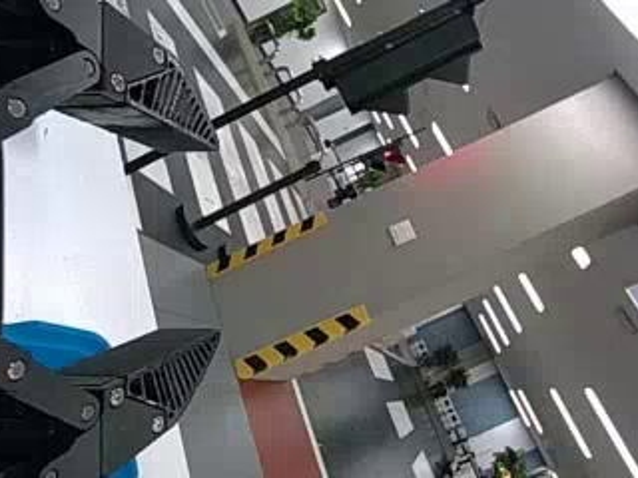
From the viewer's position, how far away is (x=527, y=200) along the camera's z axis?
7.374ft

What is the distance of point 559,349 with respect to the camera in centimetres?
599.7

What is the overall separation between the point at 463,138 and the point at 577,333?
9.628ft

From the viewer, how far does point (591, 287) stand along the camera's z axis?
398.7 centimetres

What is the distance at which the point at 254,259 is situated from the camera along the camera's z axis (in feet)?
8.73

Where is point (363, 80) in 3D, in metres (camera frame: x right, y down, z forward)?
(0.217, -0.752, 2.034)

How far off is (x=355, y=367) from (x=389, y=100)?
13.554 ft

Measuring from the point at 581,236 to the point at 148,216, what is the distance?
8.240 feet

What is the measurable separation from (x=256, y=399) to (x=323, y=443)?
0.97 metres

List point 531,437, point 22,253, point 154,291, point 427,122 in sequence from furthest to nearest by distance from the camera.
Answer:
point 531,437 → point 427,122 → point 154,291 → point 22,253

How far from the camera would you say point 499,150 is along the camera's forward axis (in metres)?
2.40

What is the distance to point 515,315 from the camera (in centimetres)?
720.3

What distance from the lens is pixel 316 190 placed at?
832.7 centimetres

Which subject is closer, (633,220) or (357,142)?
(633,220)

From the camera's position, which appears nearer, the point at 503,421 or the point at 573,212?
the point at 573,212

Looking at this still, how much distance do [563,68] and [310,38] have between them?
7262mm

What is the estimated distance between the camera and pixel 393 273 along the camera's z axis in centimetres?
235.1

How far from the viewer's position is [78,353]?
1.178 feet

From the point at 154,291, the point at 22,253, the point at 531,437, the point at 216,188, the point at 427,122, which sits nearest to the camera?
the point at 22,253

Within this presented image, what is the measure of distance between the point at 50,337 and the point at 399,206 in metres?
2.26

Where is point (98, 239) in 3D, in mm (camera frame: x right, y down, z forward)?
(-271, 1, 567)

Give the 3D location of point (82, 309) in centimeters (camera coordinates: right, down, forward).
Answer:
(-24.7, 7.5, 48.3)

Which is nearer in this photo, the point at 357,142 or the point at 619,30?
the point at 619,30
